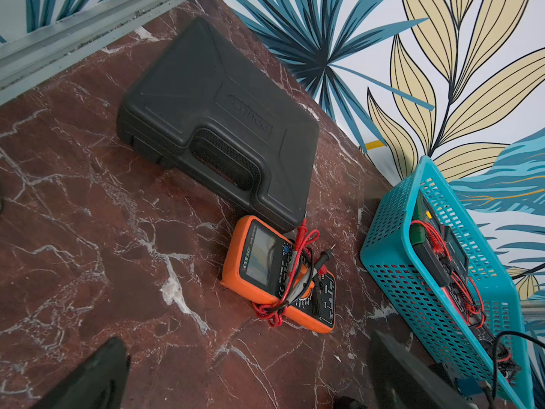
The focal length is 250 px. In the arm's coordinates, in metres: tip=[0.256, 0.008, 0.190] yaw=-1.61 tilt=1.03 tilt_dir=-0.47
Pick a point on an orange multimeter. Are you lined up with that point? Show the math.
Orange multimeter: at (257, 265)
Going straight down, the gripper lands at: (135, 333)
Error right in the picture ≈ 0.104 m
Error up in the picture ≈ 0.061 m
Picture right, in the arm's axes = (cos(yaw), sin(yaw)) = (cos(-1.61), sin(-1.61)) = (-0.039, -0.999)
Picture up, in the arm's axes = (-sin(yaw), cos(yaw)) = (0.999, -0.039)
Move = error right × picture right + error up × picture up = 0.104 × (-0.039, -0.999) + 0.061 × (0.999, -0.039) = (0.057, -0.106) m
Goal = tip + move = (0.256, 0.008) + (0.057, -0.106) = (0.313, -0.098) m
Length of the move = √(0.057² + (-0.106)²) = 0.120 m
Lined up (within 0.02 m)? 0.120 ≥ 0.02, so no
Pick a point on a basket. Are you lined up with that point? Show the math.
Basket: at (388, 256)
Going straight down, the gripper lands at: (135, 333)
Error right in the picture ≈ 0.331 m
Error up in the picture ≈ 0.094 m
Picture right, in the arm's axes = (cos(yaw), sin(yaw)) = (cos(-1.61), sin(-1.61)) = (-0.039, -0.999)
Picture up, in the arm's axes = (-sin(yaw), cos(yaw)) = (0.999, -0.039)
Move = error right × picture right + error up × picture up = 0.331 × (-0.039, -0.999) + 0.094 × (0.999, -0.039) = (0.081, -0.334) m
Goal = tip + move = (0.256, 0.008) + (0.081, -0.334) = (0.337, -0.326) m
Length of the move = √(0.081² + (-0.334)²) = 0.344 m
Lined up (within 0.02 m)? 0.344 ≥ 0.02, so no
